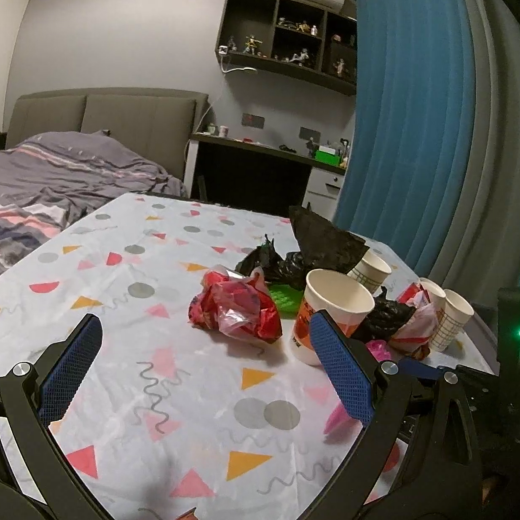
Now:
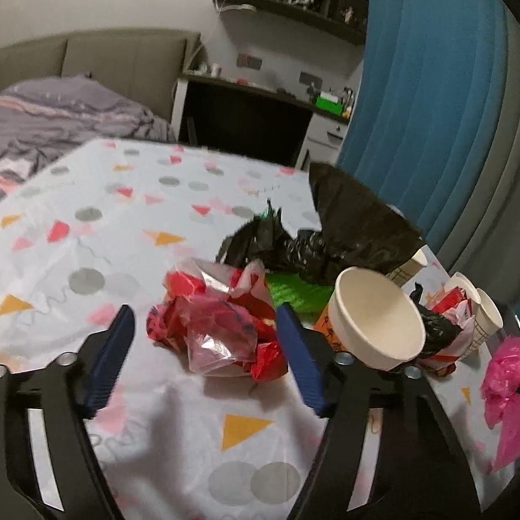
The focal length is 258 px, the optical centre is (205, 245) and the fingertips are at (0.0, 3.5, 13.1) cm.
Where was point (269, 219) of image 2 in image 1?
[266, 246]
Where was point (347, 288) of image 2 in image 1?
[316, 280]
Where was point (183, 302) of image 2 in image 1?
[215, 287]
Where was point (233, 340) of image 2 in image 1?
[246, 312]
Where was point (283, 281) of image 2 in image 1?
[278, 289]
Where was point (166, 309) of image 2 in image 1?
[204, 296]
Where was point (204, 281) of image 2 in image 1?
[228, 275]
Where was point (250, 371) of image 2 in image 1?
[257, 332]
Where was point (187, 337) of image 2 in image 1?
[217, 313]
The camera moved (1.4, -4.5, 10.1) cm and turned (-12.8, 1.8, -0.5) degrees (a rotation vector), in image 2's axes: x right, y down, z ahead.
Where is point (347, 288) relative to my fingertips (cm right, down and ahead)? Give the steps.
Match in image 1: (316, 280)
Lens distortion: noticeable, but triangulation still works here
Without the rotation = (316, 280) rotated by (12.8, -1.8, 0.5) degrees = (306, 223)
Shift in y = 223 − 288 = -65 px
Pixels from centre = 223 − 245 = -22 px
Depth = (focal length × move down − pixels from centre × move ahead) ÷ shift = (258 × (-4.5) − (-22) × 10.1) ÷ (-65) = (-1161 − (-222.2)) ÷ (-65) = -938.8 ÷ (-65) = 14.4 cm
Right of the camera ≈ 9.0 cm
Down from the camera ≈ 2.7 cm
From the fingertips = (right, down, depth) − fingertips = (9.0, 2.7, 14.4) − (0.0, 3.5, 13.1) = (9.0, -0.8, 1.3) cm
Would the fingertips close on that exact spot? no
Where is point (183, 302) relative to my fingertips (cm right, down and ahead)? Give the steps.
Match in image 1: (215, 287)
Lens distortion: small
Without the rotation = (215, 287) rotated by (12.8, -1.8, 0.5) degrees = (207, 229)
Shift in y = 229 − 302 = -73 px
Pixels from centre = 229 − 245 = -16 px
Depth = (focal length × move down − pixels from centre × move ahead) ÷ shift = (258 × (-4.5) − (-16) × 10.1) ÷ (-73) = (-1161 − (-161.6)) ÷ (-73) = -999.4 ÷ (-73) = 13.7 cm
Right of the camera = (x − centre x) × depth ÷ focal length = (183 − 205) × 13.7 ÷ 258 = -1.2 cm
Down from the camera = (y − centre y) × depth ÷ focal length = (302 − 245) × 13.7 ÷ 258 = 3.0 cm
From the fingertips = (right, down, depth) − fingertips = (-1.2, 3.0, 13.7) − (0.0, 3.5, 13.1) = (-1.2, -0.5, 0.6) cm
Would the fingertips close on that exact spot? maybe
